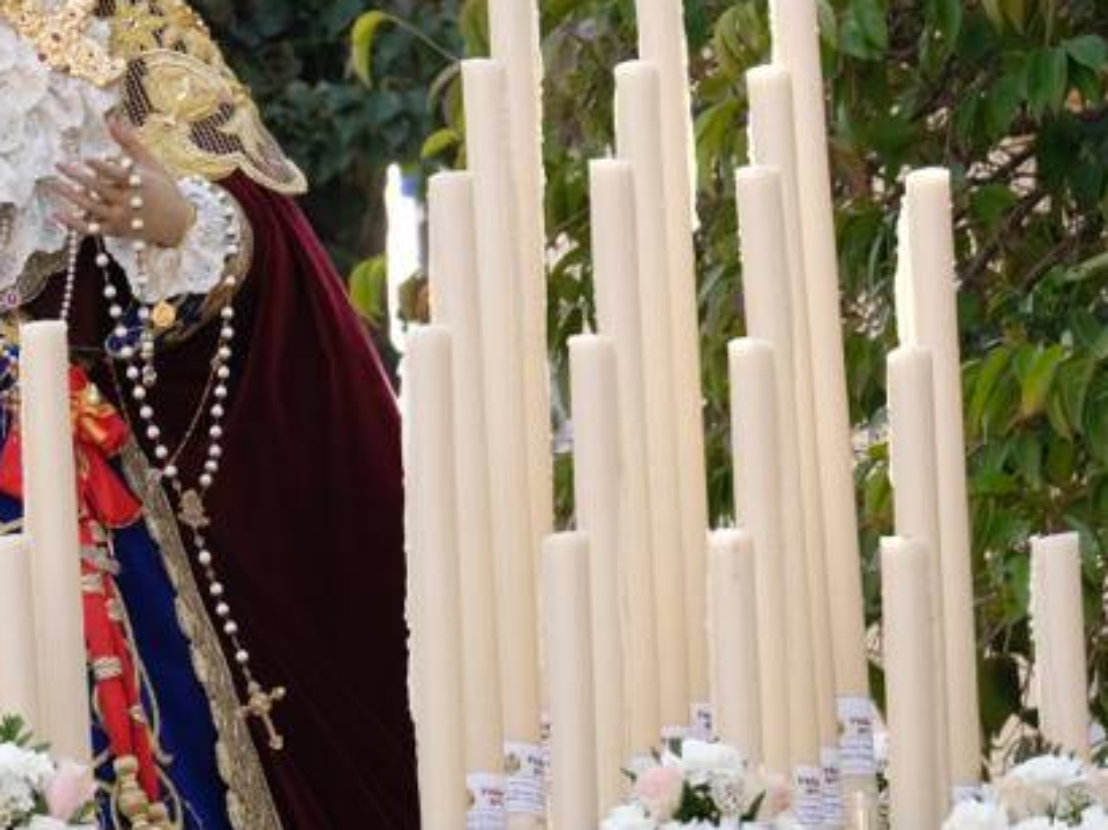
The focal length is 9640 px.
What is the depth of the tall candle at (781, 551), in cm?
575.4
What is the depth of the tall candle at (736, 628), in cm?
552.0
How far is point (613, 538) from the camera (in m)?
5.645
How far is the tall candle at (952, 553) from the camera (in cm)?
602.7
